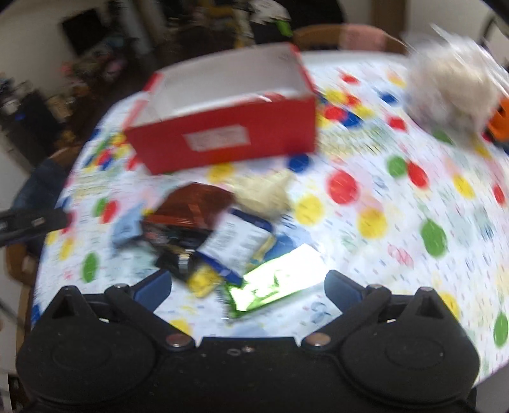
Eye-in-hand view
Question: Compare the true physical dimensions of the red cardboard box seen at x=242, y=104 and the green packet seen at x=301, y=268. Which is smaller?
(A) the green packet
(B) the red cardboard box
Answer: A

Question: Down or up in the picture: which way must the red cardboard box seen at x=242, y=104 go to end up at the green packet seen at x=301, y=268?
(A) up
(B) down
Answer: B

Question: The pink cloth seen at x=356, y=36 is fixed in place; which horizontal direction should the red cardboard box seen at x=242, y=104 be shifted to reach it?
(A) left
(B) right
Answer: B

